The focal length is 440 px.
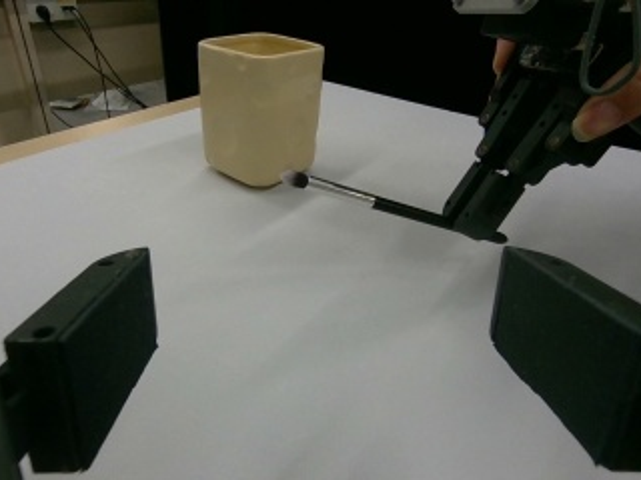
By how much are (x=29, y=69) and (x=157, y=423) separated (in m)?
1.66

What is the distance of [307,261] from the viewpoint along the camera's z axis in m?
0.30

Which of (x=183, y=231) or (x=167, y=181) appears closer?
(x=183, y=231)

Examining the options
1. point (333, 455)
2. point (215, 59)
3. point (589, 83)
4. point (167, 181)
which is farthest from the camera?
point (167, 181)

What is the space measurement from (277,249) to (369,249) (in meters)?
0.07

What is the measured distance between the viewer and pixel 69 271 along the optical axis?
0.26m

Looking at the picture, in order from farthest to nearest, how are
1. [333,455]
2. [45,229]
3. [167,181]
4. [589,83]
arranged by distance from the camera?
[167,181], [45,229], [589,83], [333,455]

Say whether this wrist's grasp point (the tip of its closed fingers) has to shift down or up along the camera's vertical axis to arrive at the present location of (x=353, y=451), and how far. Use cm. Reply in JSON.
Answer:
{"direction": "down", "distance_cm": 8.4}

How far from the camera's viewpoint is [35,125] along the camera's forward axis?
1.50 meters

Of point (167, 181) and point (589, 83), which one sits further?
point (167, 181)

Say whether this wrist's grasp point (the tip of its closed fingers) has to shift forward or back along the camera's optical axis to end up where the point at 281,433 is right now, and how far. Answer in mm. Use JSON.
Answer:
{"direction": "forward", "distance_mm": 77}

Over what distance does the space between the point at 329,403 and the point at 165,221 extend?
0.19 m

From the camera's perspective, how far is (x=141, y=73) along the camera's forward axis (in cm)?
168.5

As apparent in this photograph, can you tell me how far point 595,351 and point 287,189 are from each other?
1.056 ft

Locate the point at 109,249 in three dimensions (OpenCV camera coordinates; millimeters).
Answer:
(-145, 6, 287)

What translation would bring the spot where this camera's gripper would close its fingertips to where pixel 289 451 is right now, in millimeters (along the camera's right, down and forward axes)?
(-15, 83, 71)

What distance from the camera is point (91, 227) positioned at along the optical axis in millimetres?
306

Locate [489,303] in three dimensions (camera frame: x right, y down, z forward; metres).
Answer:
(0.105, 0.039, 0.279)

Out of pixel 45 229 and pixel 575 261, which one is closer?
pixel 45 229

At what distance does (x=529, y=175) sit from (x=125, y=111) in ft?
5.89

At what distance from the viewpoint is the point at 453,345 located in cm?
24.6

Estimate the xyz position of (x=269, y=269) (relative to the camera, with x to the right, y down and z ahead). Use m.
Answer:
(-0.034, 0.019, 0.286)

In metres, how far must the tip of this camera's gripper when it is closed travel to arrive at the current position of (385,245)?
0.21

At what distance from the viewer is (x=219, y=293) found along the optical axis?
0.857 feet

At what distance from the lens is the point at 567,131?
0.719ft

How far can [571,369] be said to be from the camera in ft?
0.26

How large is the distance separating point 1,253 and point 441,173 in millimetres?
378
